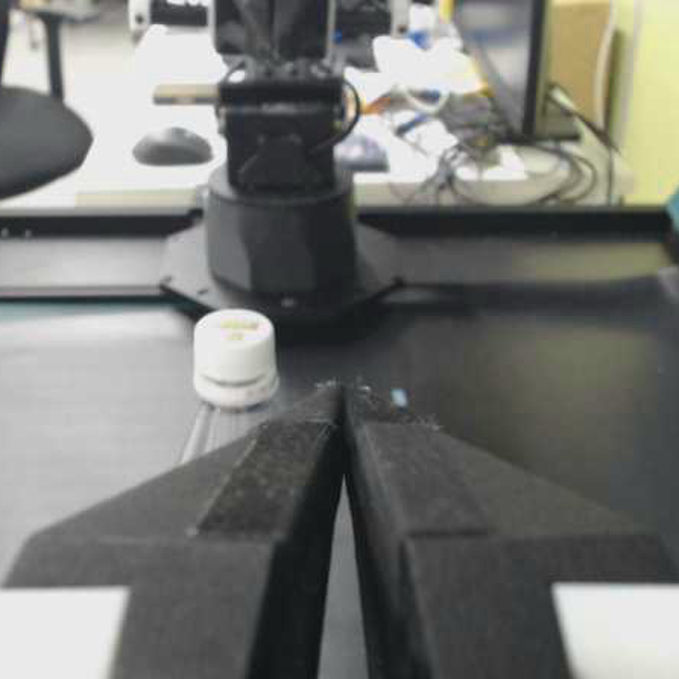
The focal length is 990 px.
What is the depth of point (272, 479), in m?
0.106
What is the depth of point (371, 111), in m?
1.405
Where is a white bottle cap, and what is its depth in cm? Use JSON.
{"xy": [236, 365], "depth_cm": 36.9}
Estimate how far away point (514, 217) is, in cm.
96.2
